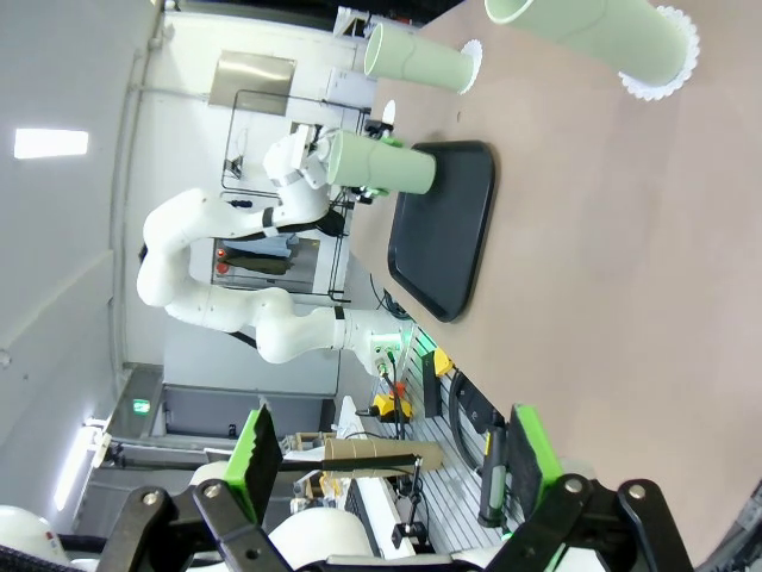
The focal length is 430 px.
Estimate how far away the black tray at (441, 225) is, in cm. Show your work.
Physical span ≈ 26.4 cm
Edge pixels: (423, 305), (455, 142)
Span in the image = sqrt((455 - 423)^2 + (305 - 142)^2) = 166 px
Depth = focal length * physical span / span in the image = 430 * 26.4 / 166 = 68.4 cm
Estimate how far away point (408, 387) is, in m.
1.097
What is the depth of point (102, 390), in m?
3.591
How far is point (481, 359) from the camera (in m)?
0.539
